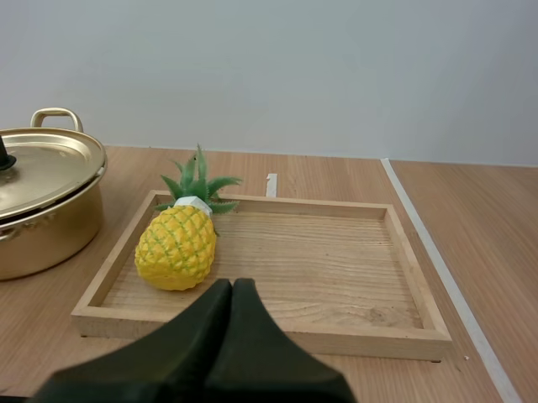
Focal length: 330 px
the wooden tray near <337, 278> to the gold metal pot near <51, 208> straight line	9 inches
